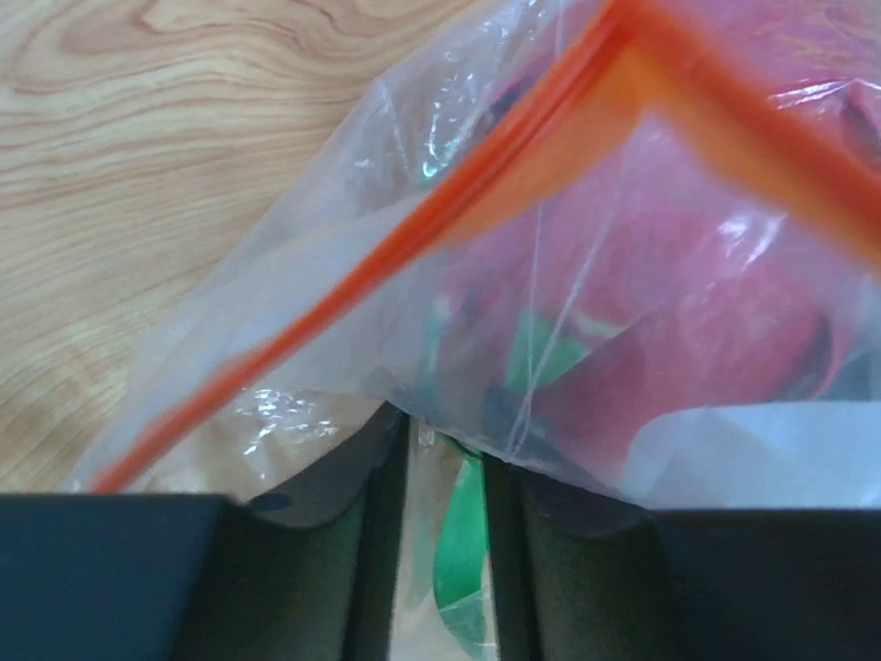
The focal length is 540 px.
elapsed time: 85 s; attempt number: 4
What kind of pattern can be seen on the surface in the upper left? It has a wavy, swirling wood-grain pattern.
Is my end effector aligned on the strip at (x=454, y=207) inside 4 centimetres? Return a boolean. true
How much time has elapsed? 85 seconds
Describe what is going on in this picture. A gripper with two dark fingers is positioned at a clear bag with an orange edge, which rests on a light tan surface. Pink and green items can be seen through the bag.
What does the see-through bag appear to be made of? Thin, clear plastic
